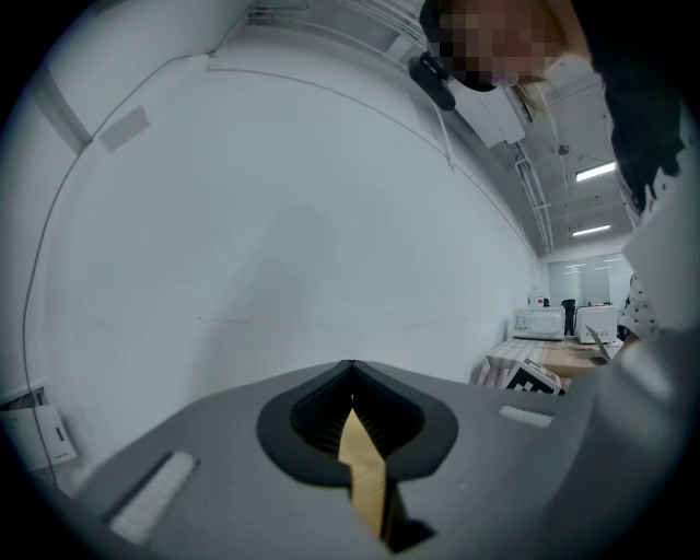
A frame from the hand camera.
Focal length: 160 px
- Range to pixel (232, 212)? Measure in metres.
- About 0.383 m.
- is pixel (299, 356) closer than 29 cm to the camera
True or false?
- False.
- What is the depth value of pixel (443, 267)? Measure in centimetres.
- About 73.0 cm.
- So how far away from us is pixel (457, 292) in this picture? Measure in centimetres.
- About 77.0 cm.
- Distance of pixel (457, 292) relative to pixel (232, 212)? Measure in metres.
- About 1.006 m.
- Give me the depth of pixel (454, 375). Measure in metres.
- About 0.723 m.
